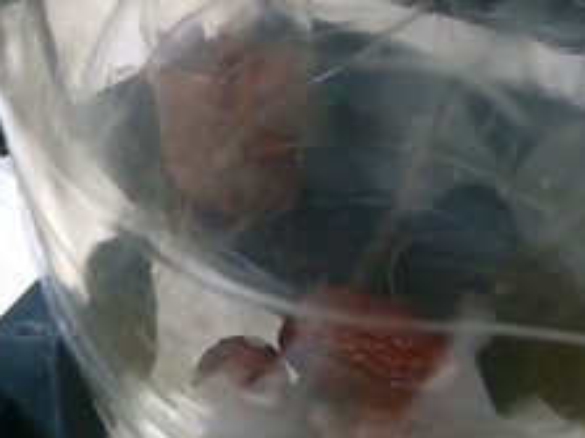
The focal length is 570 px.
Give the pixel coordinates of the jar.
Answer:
(402, 245)

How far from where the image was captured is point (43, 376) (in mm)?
67

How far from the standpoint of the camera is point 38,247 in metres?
0.22

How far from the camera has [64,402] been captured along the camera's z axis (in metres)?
0.07

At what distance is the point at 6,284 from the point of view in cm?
20.9

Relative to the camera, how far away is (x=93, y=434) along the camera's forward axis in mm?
75

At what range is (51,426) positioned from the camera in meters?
0.07

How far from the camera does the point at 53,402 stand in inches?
2.66

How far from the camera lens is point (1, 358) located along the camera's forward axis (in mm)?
67
